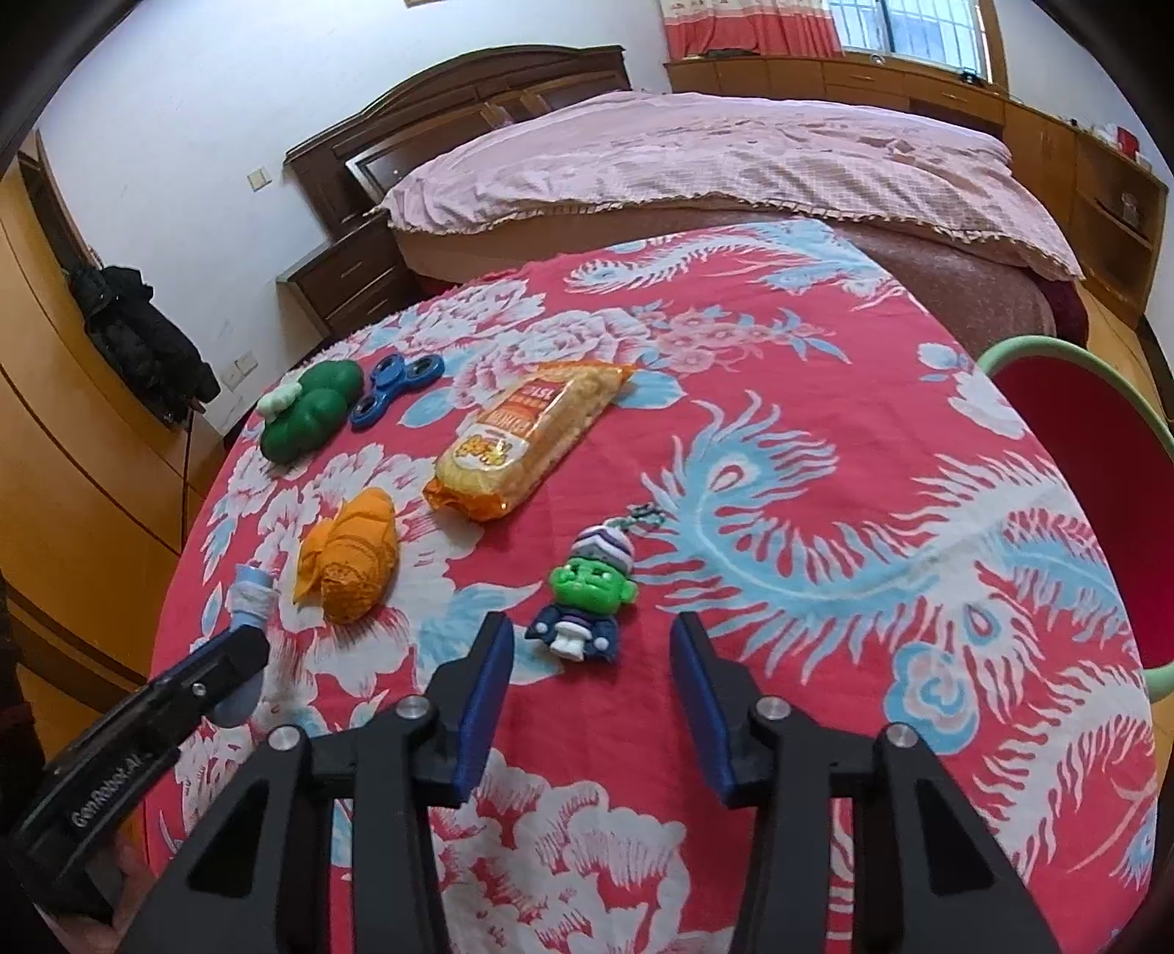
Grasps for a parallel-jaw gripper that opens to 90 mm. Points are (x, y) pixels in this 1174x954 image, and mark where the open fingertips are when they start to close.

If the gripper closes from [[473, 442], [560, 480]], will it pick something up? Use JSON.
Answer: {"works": true}

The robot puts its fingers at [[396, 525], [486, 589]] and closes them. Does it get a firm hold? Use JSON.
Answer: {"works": false, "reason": "misses"}

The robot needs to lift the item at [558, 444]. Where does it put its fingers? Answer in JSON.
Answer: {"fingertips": [[484, 404], [599, 476]]}

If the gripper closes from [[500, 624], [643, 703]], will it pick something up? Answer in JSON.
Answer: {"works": false, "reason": "slips"}

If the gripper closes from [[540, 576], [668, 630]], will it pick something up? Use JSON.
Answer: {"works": true}

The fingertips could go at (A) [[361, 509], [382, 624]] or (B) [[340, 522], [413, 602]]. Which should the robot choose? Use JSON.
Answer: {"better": "A", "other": "blocked"}

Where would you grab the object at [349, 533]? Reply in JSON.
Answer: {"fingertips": [[331, 641], [394, 490]]}

